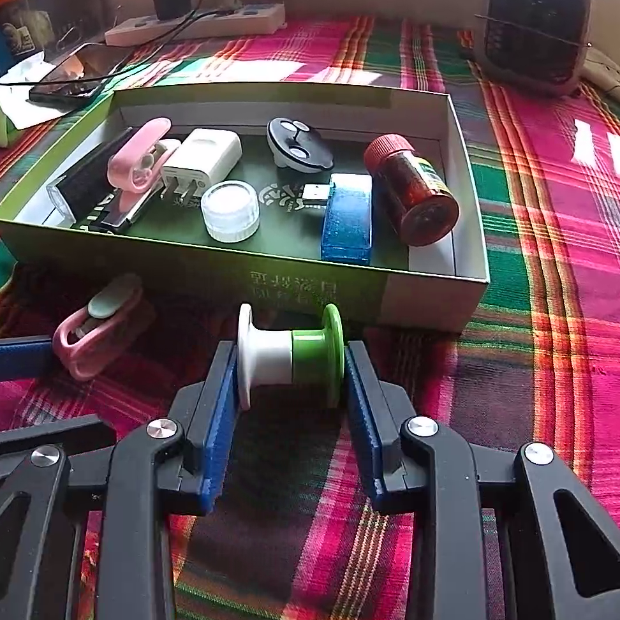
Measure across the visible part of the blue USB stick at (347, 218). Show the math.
Real span ≈ 2.1 cm
Edges: (325, 216), (370, 220)
Span in the image = √((370 − 325)² + (220 − 216)²) = 45 px
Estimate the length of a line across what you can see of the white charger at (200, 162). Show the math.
Real span ≈ 5.2 cm
Edges: (171, 196), (229, 131)
Span in the image = √((229 − 171)² + (196 − 131)²) = 87 px
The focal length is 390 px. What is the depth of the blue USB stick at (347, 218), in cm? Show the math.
Distance = focal length × real span ÷ span in the image = 390 × 2.1 ÷ 45 = 18.2 cm
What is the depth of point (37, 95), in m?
0.314
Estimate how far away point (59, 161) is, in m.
0.221
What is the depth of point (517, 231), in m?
0.188
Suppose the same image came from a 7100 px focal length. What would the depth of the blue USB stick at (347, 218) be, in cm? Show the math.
Distance = focal length × real span ÷ span in the image = 7100 × 2.1 ÷ 45 = 331.3 cm
